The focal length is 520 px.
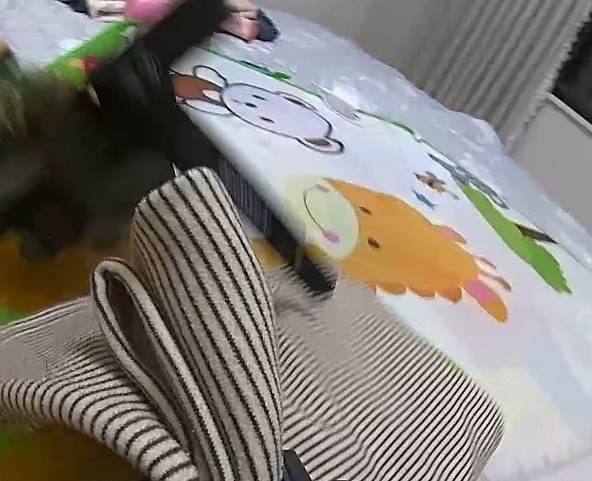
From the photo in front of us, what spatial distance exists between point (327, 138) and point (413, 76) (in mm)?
1913

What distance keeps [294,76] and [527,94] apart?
5.195 feet

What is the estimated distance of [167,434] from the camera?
9.7 centimetres

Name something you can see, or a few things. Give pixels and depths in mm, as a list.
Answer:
- striped garment [198, 314]: 102 mm

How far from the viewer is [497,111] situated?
7.124 ft

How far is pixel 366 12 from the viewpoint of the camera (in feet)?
6.87

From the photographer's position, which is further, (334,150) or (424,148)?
(424,148)

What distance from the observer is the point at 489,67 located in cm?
216.4

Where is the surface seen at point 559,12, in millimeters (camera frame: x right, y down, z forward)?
(1166, -1042, 1906)

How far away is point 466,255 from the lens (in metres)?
0.58

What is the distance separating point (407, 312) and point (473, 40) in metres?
2.15

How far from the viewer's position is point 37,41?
2.095ft

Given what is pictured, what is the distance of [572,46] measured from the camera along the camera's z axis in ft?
6.38

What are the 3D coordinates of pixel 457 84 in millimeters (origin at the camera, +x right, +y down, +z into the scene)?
(759, -750, 2281)

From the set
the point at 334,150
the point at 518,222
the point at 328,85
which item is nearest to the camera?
the point at 334,150

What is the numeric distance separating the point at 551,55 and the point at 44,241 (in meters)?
2.30

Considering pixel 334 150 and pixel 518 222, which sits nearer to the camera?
pixel 334 150

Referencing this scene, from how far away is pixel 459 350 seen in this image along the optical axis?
435 millimetres
